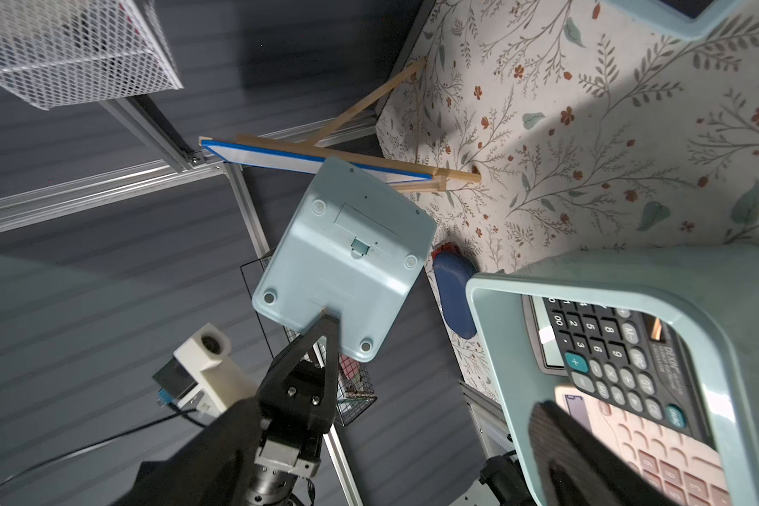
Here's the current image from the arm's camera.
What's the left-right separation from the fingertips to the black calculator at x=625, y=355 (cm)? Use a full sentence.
Lining my fingers up with the black calculator at x=625, y=355 takes a sideways move of 19.6 cm to the right.

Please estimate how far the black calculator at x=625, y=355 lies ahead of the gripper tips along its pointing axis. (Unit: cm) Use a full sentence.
The approach depth from the fingertips to the black calculator at x=625, y=355 is about 12.4 cm.

